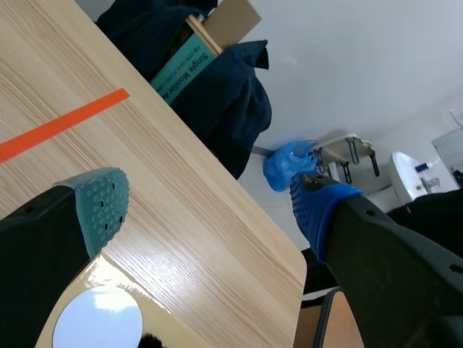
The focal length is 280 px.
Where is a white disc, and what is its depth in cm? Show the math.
Position in the image: (103, 317)
Opposite edges: (59, 317), (141, 317)
Size in the image = 141 - 59 = 82 px
Physical size ≈ 6.7 cm
Distance = focal length · physical size / size in the image = 280 · 6.7 / 82 = 22.9 cm
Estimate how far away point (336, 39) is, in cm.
122.9
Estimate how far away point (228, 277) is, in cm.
48.1
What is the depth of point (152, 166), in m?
0.472
